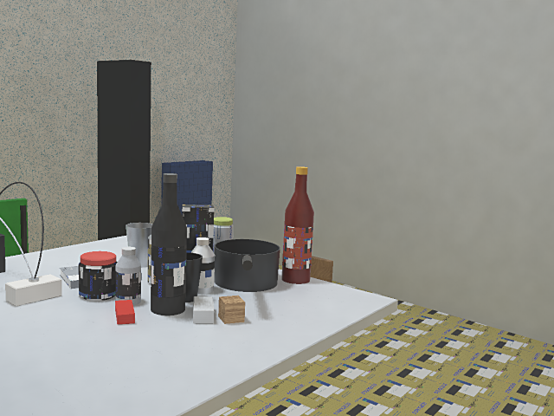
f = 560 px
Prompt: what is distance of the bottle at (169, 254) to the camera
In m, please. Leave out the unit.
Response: 1.17

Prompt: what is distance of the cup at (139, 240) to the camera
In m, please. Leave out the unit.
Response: 1.52

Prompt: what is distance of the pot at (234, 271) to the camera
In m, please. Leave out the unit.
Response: 1.38

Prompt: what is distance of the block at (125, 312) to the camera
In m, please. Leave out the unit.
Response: 1.14

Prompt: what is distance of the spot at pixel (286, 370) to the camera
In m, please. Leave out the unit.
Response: 1.03

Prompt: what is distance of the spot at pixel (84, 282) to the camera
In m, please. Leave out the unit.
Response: 1.25

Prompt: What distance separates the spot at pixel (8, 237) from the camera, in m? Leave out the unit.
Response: 2.47

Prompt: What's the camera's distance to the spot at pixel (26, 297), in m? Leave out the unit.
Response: 1.21

